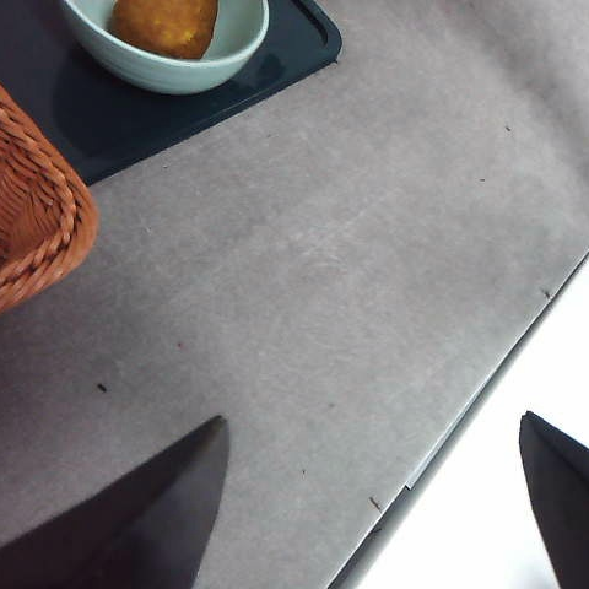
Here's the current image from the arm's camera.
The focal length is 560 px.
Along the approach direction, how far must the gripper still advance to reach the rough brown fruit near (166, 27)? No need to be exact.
The rough brown fruit near (166, 27): 26 centimetres.

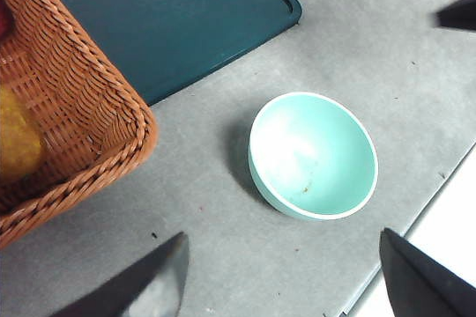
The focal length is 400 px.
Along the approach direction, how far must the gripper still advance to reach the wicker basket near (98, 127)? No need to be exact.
The wicker basket near (98, 127): 20 centimetres.

